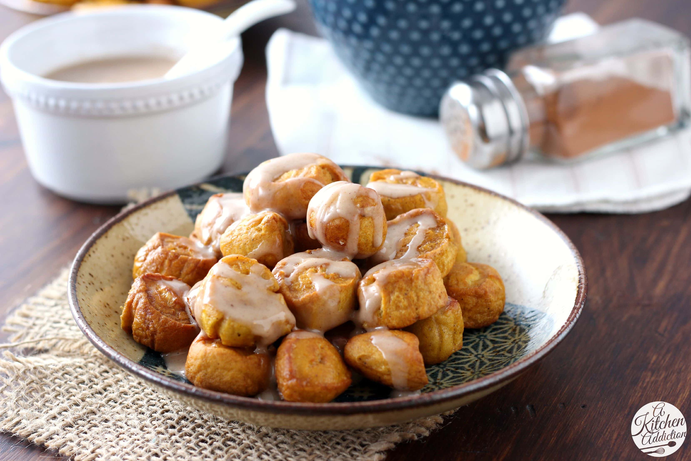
Query: Compute the real length of the glazed pretzel bite located at x=289, y=184. Round it.
Result: about 0.04 m
Query: Compute the real length of the brown spice in glass dish. Round it.
Result: about 0.07 m
Query: Do you know how wide the brown spice in glass dish is? Round it.
Result: about 0.03 m
Query: Looking at this photo, is the brown spice in glass dish or the glazed pretzel bite located at x=289, y=184 farther from where the picture was taken?
Result: the brown spice in glass dish
Query: How wide is the metal shaker lid, so I know how far to open the claw? Round it.
Result: about 0.04 m
